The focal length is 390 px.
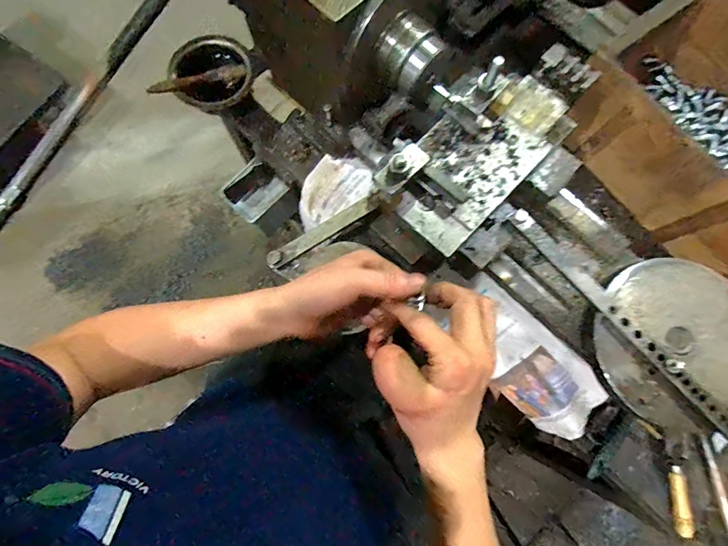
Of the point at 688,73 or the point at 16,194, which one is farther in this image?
the point at 688,73

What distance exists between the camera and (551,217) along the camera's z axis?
1.675ft

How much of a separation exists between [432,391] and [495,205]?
23.5cm

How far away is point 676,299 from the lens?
449mm

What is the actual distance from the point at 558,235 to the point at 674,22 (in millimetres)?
413

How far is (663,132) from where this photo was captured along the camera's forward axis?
493mm

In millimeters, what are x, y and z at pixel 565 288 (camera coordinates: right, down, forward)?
(253, 20, 489)

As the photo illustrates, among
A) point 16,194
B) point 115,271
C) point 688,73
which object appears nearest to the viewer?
point 16,194

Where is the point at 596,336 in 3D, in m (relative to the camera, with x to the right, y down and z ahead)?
(0.263, 0.072, 0.442)

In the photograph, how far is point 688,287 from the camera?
0.451 metres

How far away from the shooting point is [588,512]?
44.86 inches

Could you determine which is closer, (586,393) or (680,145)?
(680,145)

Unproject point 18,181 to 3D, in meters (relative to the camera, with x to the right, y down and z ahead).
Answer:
(-0.366, -0.097, 0.408)

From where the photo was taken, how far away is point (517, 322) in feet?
1.806

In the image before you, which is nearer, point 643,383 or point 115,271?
point 643,383

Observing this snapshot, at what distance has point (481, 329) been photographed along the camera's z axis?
283 millimetres

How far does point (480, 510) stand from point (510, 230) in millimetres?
298

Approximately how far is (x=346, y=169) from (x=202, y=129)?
1.111 metres

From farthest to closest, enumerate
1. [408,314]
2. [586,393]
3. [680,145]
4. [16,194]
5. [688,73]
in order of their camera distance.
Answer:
[688,73] > [586,393] > [680,145] > [16,194] > [408,314]

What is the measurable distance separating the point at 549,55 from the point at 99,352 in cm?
58.4

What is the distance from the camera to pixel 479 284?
559 millimetres

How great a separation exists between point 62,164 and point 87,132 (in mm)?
153

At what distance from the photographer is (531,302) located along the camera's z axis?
0.472 meters
